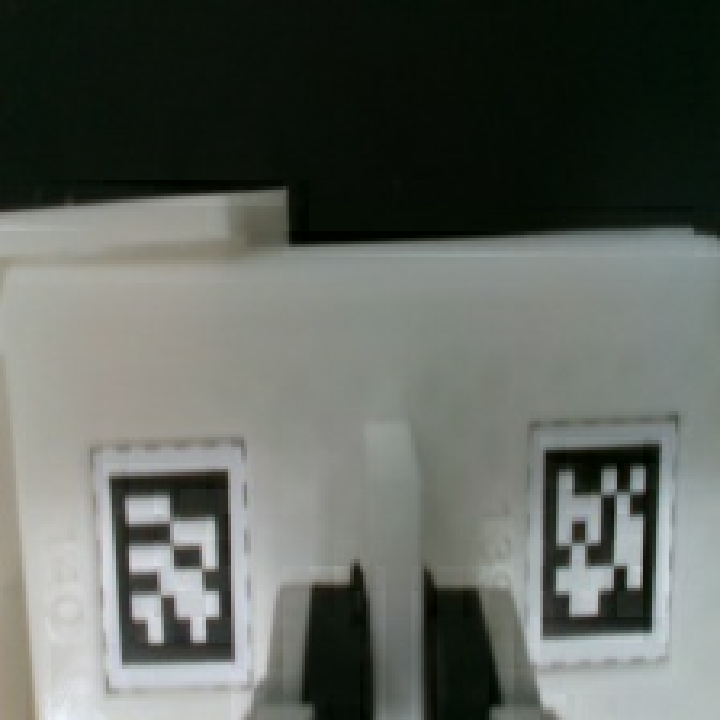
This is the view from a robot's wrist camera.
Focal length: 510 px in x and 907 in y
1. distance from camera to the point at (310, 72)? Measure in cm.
13 cm
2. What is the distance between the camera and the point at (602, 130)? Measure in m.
0.13 m
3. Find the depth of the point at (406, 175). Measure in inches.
5 in
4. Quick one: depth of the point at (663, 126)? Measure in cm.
13 cm
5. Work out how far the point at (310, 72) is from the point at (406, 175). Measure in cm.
3 cm
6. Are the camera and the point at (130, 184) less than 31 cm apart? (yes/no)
yes
